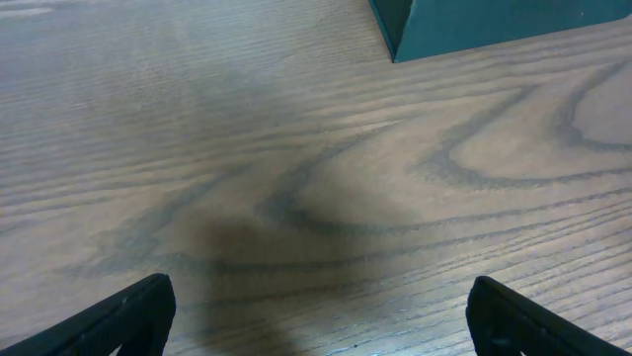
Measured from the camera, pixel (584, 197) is 20.7 cm away.
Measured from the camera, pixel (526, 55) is 24.6 cm away.
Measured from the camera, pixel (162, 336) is 9.1 cm away.
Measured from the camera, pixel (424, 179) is 21.1 cm away.
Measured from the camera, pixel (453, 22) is 21.7 cm away.
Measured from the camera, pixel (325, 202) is 20.5 cm away.
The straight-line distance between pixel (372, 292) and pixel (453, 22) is 18.5 cm.
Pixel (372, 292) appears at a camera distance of 18.6 cm.
